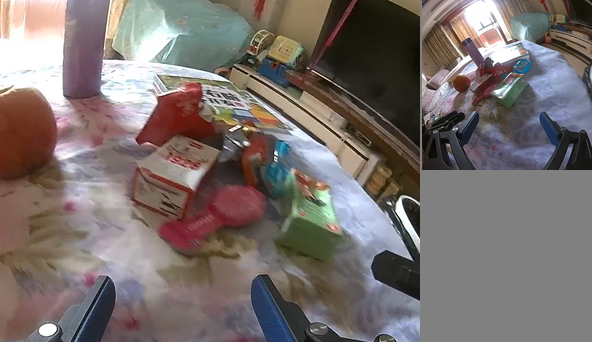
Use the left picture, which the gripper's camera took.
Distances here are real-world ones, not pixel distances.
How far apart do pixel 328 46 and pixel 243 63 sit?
637 millimetres

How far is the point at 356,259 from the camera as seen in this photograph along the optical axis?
228mm

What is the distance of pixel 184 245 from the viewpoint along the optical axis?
0.184 metres

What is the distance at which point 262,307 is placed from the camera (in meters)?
0.095

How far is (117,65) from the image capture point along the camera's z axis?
1.613 ft

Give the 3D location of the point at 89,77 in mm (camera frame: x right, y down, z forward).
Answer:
(-163, -138, 312)

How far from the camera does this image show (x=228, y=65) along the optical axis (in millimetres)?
1713

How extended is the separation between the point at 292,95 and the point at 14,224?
58.98 inches

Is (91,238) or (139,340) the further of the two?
(91,238)

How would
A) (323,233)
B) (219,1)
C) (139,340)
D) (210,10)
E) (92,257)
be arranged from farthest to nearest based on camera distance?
(219,1) > (210,10) > (323,233) > (92,257) > (139,340)

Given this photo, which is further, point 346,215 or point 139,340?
point 346,215

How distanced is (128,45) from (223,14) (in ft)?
2.467

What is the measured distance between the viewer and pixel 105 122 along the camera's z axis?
0.298 meters

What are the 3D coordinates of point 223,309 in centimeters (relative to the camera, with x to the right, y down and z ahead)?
(1.1, 9.3, 15.5)

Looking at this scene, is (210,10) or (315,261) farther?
(210,10)

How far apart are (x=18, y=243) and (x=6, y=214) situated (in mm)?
38

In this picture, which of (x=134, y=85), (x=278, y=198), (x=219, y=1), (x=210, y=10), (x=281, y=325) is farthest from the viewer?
(x=219, y=1)

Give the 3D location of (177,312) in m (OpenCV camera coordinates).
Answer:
(-0.020, 0.090, 0.144)

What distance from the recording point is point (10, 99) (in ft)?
0.554

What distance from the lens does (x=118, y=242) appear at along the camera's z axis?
17.2cm

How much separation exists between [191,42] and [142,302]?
162.1 cm

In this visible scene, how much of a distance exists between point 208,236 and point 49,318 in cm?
13.6

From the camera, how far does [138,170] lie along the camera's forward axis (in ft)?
0.668
